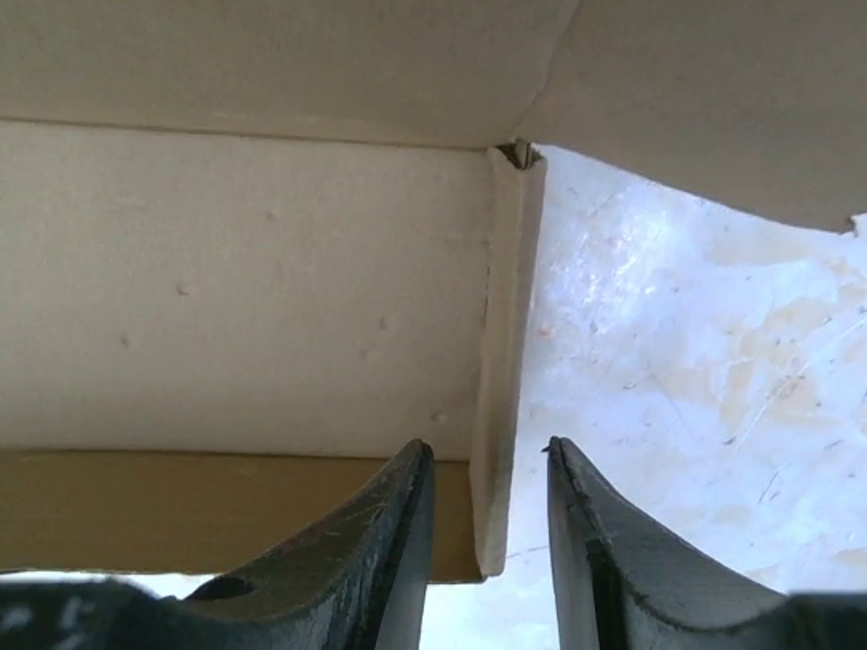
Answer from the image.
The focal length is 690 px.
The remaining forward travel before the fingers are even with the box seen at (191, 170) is 0.062m.
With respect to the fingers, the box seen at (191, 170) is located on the left.
